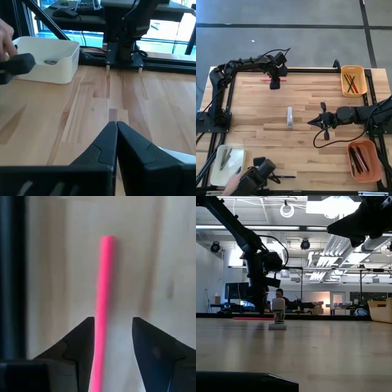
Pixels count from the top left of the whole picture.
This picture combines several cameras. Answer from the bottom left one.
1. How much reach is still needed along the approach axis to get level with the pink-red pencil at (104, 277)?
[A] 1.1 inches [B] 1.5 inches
[A] 1.1 inches
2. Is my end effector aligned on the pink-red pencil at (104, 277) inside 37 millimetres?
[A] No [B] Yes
[B] Yes
